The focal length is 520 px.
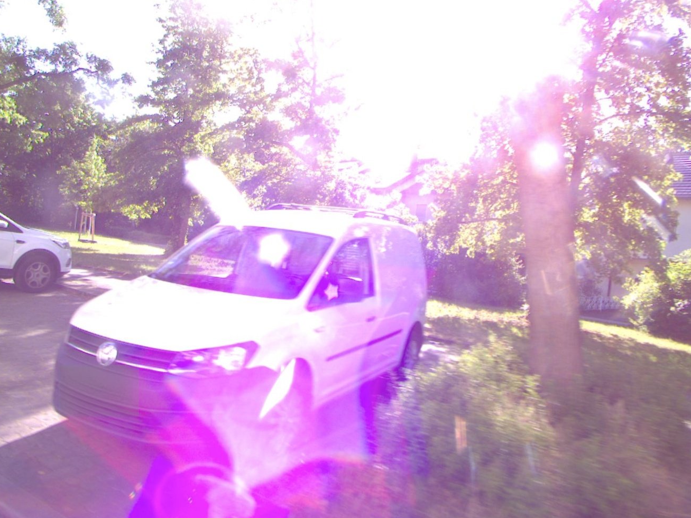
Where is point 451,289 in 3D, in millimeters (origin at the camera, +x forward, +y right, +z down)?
(22779, 4602, 1287)

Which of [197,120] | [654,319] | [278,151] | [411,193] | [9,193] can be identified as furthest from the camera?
[9,193]

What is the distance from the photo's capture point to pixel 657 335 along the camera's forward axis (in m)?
16.8

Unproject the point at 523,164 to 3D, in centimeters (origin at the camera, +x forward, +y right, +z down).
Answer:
(434, 147, -76)

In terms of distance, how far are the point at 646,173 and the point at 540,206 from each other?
1067 centimetres

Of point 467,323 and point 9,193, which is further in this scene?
point 9,193

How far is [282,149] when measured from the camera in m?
20.0

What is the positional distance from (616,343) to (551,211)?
9655 mm

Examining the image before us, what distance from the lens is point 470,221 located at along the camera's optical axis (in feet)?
49.5

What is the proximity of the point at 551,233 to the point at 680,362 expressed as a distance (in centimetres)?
770

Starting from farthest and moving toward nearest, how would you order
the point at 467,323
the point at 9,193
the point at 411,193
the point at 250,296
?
the point at 9,193 > the point at 411,193 > the point at 467,323 > the point at 250,296

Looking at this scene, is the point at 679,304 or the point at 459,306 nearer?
the point at 679,304

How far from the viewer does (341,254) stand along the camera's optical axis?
4.42 meters

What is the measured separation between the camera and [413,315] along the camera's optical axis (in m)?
5.83

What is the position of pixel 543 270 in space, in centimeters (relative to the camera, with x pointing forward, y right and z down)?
(435, 163, 9)

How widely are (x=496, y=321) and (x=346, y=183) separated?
23.6 feet

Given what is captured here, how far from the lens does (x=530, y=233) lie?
4.40 metres

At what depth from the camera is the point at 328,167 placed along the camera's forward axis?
21.4 m

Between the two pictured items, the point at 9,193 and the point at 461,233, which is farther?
the point at 9,193

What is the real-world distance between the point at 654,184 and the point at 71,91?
1614 cm

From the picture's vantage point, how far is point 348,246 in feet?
14.9

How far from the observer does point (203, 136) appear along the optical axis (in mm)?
23241

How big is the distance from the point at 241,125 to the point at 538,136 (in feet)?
51.4
